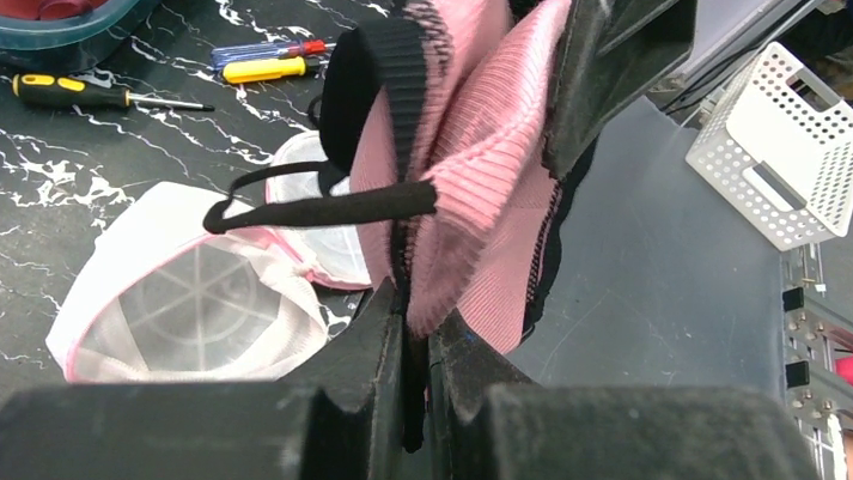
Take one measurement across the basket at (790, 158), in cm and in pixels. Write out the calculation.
True size ~ 23.3 cm
Opposite edges: (725, 93), (851, 212)
Apparent size = sqrt((851 - 725)**2 + (212 - 93)**2) = 173 px
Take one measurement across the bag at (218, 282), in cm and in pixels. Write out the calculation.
True size ~ 15.4 cm
Opposite edges: (75, 282), (308, 282)
Apparent size = 308 - 75 = 233 px
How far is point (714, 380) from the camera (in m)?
0.59
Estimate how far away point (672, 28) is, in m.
0.18
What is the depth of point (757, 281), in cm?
68.9
